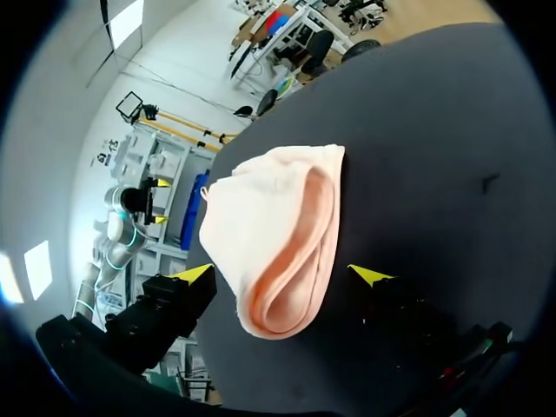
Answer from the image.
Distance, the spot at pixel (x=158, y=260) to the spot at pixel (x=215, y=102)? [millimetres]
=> 2311
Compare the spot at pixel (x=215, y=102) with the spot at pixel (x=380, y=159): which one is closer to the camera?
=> spot at pixel (x=380, y=159)
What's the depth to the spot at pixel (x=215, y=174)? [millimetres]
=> 690
